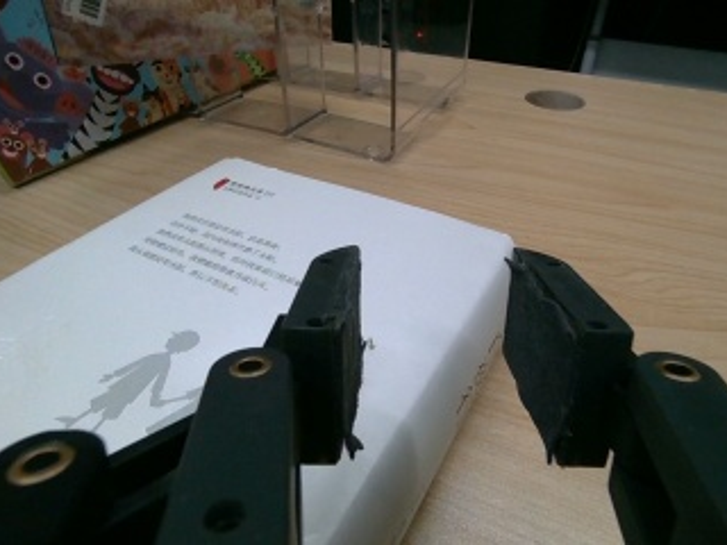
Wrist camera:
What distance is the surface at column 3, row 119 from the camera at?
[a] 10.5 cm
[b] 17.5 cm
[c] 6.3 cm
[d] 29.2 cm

[d]

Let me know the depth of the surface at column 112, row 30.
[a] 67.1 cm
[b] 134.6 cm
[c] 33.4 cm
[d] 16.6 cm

[c]

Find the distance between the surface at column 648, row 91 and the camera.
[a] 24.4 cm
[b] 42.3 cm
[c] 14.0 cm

[b]

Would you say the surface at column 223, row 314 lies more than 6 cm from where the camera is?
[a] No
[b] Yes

[b]

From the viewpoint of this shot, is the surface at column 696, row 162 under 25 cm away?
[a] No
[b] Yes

[a]

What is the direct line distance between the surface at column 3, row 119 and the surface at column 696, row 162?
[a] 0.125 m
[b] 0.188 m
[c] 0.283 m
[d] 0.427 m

[d]

